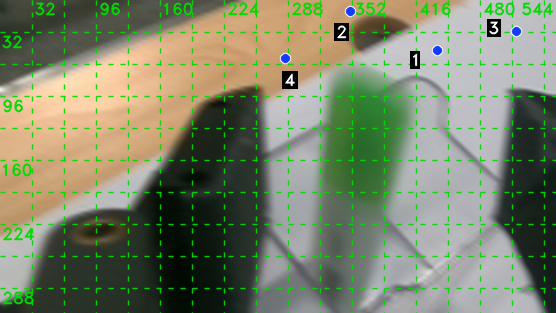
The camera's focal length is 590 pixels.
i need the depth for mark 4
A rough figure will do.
about 40 cm
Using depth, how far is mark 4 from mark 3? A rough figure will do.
about 16 cm
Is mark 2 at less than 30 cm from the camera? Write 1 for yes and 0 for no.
0
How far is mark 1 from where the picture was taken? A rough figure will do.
about 38 cm
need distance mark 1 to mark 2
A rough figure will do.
about 8 cm
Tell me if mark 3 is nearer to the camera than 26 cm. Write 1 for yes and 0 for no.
0
